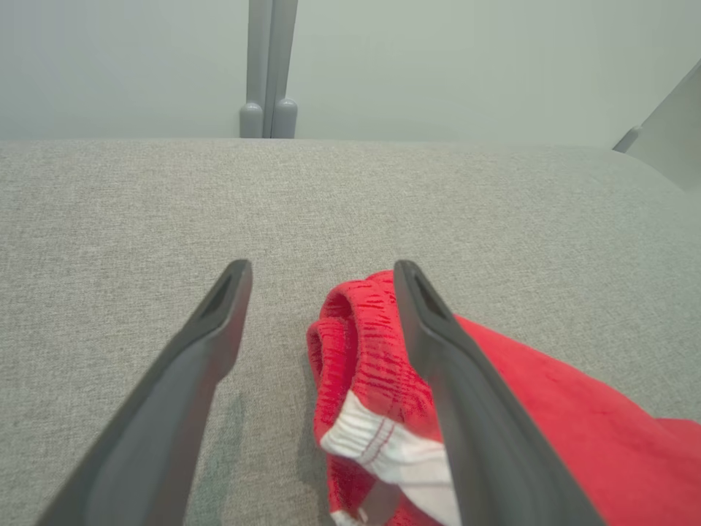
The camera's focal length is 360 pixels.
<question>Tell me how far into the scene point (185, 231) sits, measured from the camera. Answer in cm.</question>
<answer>22.9 centimeters</answer>
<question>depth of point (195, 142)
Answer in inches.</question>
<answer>12.2 inches</answer>
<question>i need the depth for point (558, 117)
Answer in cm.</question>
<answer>86.5 centimeters</answer>
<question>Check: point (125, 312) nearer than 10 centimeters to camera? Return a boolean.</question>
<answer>false</answer>
